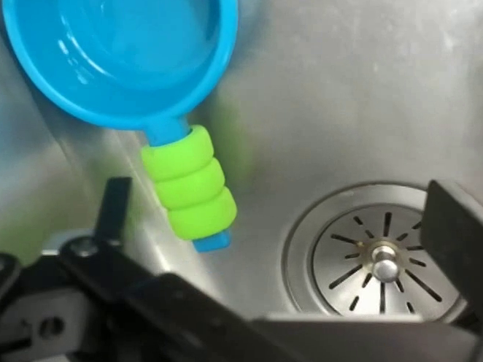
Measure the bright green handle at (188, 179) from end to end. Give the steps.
True size ≈ 5.2 cm
Edge pixels: (172, 142), (213, 234)
Size in pixels = √((213 - 172)² + (234 - 142)²) = 101 px
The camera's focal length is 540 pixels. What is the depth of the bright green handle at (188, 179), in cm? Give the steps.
Depth = focal length · true size / size in pixels = 540 · 5.2 / 101 = 27.8 cm
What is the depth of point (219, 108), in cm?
31.0
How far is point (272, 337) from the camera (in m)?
0.081
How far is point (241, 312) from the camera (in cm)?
34.9
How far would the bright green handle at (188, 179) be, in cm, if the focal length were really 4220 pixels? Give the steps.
Depth = focal length · true size / size in pixels = 4220 · 5.2 / 101 = 217.3 cm
